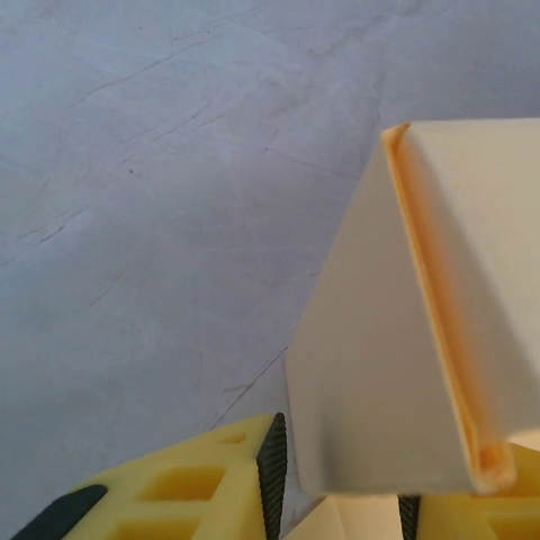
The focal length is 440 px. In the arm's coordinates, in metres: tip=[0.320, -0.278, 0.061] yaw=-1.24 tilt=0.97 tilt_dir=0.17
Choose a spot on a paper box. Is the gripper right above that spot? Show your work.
Paper box: pixel (507, 289)
Going straight down, the gripper lands at: (339, 438)
Error right in the image ≈ 0.003 m
Error up in the image ≈ 0.006 m
Image right, in the arm's axes = (cos(yaw), sin(yaw)) = (cos(-1.24), sin(-1.24)) = (0.325, -0.946)
Image up, in the arm's axes = (-sin(yaw), cos(yaw)) = (0.946, 0.325)
Move = error right * image right + error up * image up = 0.003 * (0.325, -0.946) + 0.006 * (0.946, 0.325) = (0.007, -0.001) m
Goal = tip + move = (0.320, -0.278) + (0.007, -0.001) = (0.327, -0.279) m
Length of the move = sqrt(0.007^2 + (-0.001)^2) = 0.007 m
Lined up (within 0.02 m)? 0.007 < 0.02, so yes
